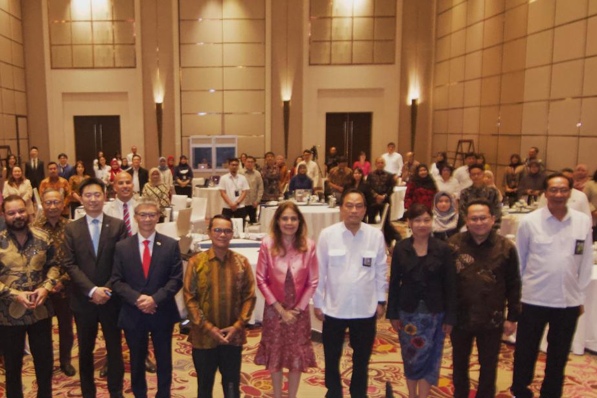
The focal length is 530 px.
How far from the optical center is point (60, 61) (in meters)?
16.5

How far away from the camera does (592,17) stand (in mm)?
11371

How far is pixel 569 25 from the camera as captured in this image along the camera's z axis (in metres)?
12.0

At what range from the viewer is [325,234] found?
3.73 metres

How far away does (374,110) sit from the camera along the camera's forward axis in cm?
1850

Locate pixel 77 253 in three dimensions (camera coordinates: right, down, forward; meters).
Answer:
(-1.58, 0.39, 3.60)

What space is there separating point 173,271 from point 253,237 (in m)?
2.87

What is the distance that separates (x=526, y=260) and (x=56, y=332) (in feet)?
15.1

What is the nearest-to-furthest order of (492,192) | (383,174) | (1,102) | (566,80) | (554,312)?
(554,312) → (492,192) → (383,174) → (566,80) → (1,102)

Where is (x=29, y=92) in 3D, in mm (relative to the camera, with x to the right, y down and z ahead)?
(-8814, -3506, 16372)

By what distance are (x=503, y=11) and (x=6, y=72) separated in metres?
13.6

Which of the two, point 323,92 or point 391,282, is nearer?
point 391,282

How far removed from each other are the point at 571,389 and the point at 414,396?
5.13 feet

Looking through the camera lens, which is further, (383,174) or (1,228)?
(383,174)

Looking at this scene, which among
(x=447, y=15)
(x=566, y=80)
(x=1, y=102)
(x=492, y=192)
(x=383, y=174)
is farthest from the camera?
(x=447, y=15)

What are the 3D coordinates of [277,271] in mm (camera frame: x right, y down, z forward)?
(-162, 495, 3637)

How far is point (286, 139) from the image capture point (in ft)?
58.8

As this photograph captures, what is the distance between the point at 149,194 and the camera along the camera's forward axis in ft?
22.9

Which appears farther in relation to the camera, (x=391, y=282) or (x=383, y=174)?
(x=383, y=174)

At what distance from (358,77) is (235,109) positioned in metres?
4.13

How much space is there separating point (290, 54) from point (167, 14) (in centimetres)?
418

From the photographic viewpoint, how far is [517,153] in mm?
13812

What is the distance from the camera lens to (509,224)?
29.1ft
